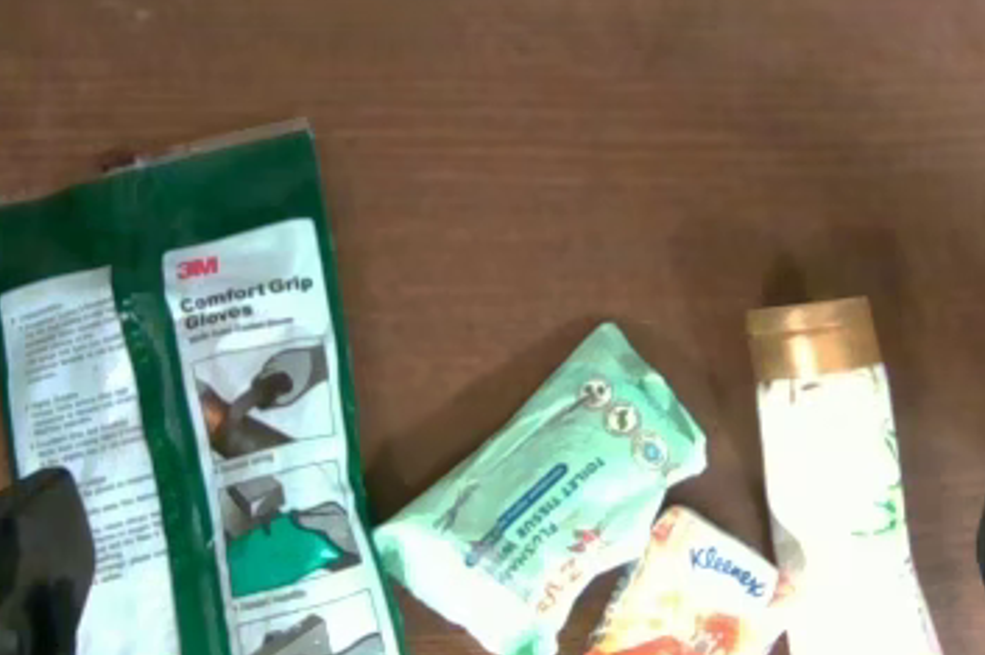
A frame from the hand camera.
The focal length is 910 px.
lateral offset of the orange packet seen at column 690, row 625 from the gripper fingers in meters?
0.054 metres right
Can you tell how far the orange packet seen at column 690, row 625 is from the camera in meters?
about 0.324 metres
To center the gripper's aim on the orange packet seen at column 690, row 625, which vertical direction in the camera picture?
down
